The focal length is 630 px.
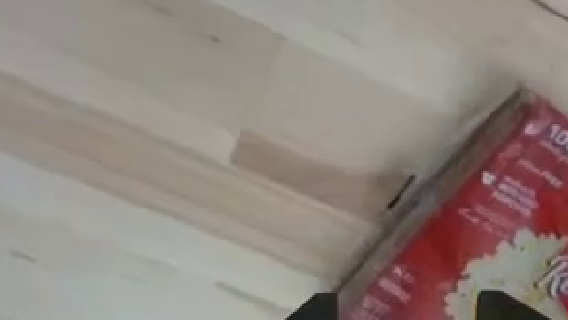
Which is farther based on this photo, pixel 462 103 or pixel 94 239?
pixel 94 239

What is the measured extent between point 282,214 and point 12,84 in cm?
9.0

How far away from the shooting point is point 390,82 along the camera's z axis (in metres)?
0.19

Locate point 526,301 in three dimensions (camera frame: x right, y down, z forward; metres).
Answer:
(0.084, 0.049, 0.208)

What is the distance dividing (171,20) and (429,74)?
76 mm

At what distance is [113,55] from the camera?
0.19 metres

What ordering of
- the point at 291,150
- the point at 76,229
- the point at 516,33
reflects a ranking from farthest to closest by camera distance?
1. the point at 76,229
2. the point at 291,150
3. the point at 516,33

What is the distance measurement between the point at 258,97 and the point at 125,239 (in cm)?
7.2

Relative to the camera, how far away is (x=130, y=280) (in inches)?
9.18

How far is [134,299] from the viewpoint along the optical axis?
23.7cm

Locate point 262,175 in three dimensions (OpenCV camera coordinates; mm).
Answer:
(-6, 5, 209)

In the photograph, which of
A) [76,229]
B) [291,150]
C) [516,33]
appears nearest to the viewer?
[516,33]

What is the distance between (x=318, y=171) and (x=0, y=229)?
111 mm

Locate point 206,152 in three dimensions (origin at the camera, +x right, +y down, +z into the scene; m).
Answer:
(-0.024, -0.002, 0.207)

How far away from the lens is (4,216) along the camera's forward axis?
0.734 feet

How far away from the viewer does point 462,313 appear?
0.692 feet

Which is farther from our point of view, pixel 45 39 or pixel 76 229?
pixel 76 229

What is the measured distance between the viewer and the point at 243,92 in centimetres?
19.6

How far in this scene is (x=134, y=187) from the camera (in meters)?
0.21

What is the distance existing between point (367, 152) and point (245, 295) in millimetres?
73

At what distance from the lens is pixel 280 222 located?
0.711ft

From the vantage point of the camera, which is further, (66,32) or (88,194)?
(88,194)

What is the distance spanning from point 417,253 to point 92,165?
0.356ft
